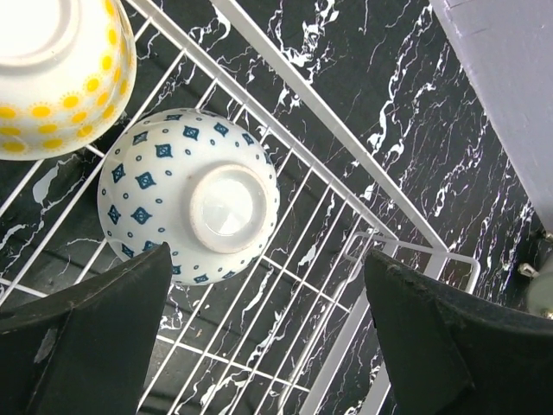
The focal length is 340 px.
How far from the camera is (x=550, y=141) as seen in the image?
53.8cm

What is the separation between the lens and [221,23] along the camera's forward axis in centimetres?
27.3

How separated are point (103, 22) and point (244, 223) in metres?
0.116

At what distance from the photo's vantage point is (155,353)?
275mm

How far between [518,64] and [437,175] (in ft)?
0.592

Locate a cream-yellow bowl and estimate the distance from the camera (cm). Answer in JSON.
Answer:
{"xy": [60, 70], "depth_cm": 13.8}

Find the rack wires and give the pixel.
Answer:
(346, 260)

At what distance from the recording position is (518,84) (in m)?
0.479

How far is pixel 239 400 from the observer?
1.076 feet

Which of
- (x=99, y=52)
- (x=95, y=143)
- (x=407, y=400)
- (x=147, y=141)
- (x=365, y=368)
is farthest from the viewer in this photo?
(x=365, y=368)

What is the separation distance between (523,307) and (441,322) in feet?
2.756

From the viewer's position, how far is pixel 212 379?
308 millimetres

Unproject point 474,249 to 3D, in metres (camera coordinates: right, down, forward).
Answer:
(0.346, 0.067, 0.568)

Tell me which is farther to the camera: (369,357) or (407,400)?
(369,357)

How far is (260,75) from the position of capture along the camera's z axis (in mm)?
299

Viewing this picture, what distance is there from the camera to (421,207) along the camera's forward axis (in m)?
0.463

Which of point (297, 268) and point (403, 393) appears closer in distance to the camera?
point (403, 393)

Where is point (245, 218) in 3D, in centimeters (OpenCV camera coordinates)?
(-1.4, 0.5, 18.9)

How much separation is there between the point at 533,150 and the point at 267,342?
1.829 ft
